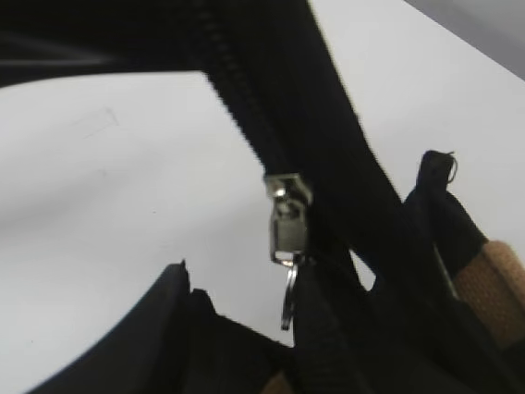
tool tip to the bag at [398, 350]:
2 inches
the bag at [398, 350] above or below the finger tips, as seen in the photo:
below
